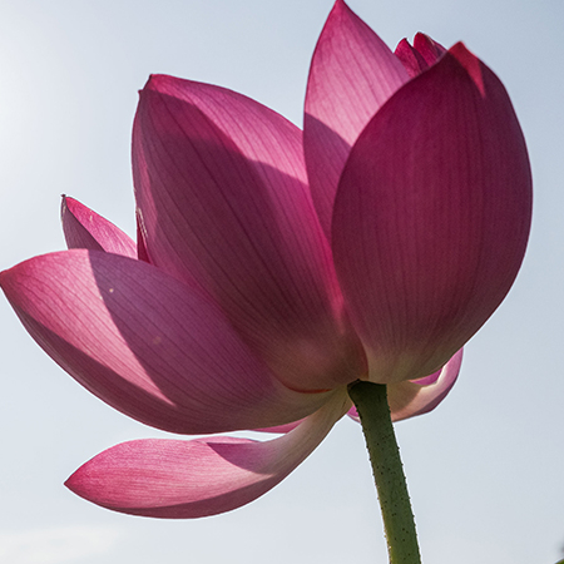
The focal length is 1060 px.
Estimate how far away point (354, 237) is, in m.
0.350
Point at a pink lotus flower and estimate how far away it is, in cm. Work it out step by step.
Location: (286, 262)
Edge pixels: (70, 479), (503, 87)
Apparent size = sqrt((503 - 70)^2 + (479 - 87)^2) = 584 px
Real size: about 21.1 cm
Distance from the camera = focal length * real size / apparent size = 1060 * 21.1 / 584 = 38.3 cm
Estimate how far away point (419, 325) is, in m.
0.365
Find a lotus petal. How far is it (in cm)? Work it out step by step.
Location: (431, 216)
Edge pixels: (395, 381), (466, 50)
Apparent size = sqrt((466 - 395)^2 + (381 - 50)^2) = 339 px
Real size: about 11.0 cm
Distance from the camera = focal length * real size / apparent size = 1060 * 11.0 / 339 = 34.4 cm
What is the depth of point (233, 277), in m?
0.378
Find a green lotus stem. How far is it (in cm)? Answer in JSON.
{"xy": [394, 506], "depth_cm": 36.0}
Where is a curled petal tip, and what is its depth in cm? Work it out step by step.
Location: (199, 470)
Edge pixels: (73, 491), (346, 406)
Apparent size = sqrt((346 - 73)^2 + (491 - 406)^2) = 286 px
Real size: about 11.9 cm
Distance from the camera = focal length * real size / apparent size = 1060 * 11.9 / 286 = 44.1 cm
